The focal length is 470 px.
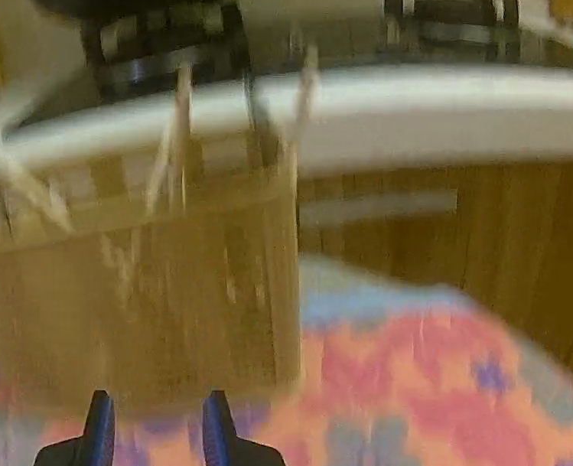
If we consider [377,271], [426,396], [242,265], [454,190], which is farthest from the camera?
[377,271]

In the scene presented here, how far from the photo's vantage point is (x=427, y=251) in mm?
439

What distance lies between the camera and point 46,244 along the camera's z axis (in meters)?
0.176

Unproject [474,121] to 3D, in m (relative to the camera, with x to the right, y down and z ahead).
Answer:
(0.156, -0.092, 0.355)

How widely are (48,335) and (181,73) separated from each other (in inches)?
14.39

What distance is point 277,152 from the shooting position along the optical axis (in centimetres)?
22.2

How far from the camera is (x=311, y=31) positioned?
2.035 feet

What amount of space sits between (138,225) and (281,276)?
69 millimetres

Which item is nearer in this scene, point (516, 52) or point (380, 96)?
point (380, 96)

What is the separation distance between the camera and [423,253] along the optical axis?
440 millimetres

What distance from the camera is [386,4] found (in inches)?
23.76

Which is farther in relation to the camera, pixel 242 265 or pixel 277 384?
pixel 277 384

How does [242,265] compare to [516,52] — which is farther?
[516,52]

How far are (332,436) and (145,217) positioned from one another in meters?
0.157

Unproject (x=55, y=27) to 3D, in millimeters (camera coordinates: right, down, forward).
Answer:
(-433, -434, 805)

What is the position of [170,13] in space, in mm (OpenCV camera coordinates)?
(-127, -278, 531)

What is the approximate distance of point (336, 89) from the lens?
15.07 inches

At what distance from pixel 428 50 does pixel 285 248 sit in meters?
0.379

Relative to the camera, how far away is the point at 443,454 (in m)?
0.226

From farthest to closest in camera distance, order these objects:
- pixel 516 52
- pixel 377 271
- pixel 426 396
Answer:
1. pixel 516 52
2. pixel 377 271
3. pixel 426 396

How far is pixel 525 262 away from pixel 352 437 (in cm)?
32.2

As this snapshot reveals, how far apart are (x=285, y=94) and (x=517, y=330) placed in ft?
1.230

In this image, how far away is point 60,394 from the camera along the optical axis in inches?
9.48
